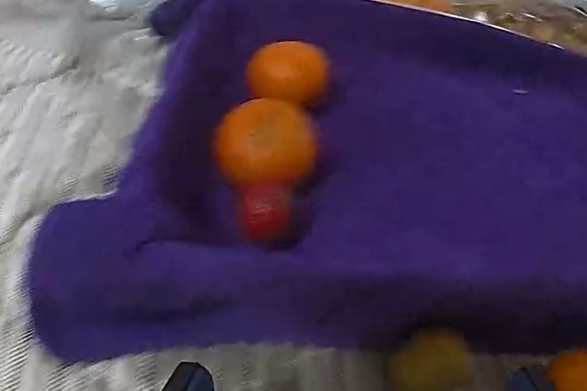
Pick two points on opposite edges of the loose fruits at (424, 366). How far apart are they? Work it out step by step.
Actual size ≈ 2.9 cm
Edge pixels: (388, 383), (467, 347)
Size in the image = √((467 − 388)² + (383 − 347)²) = 87 px
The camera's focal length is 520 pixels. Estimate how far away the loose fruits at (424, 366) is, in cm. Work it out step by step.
Distance from the camera = focal length × actual size / size in the image = 520 × 2.9 / 87 = 17.3 cm
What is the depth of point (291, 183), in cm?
19.7
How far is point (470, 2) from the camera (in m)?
0.354
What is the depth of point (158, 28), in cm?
25.6
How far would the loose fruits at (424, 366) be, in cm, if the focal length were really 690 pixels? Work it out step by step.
Distance from the camera = focal length × actual size / size in the image = 690 × 2.9 / 87 = 23.0 cm
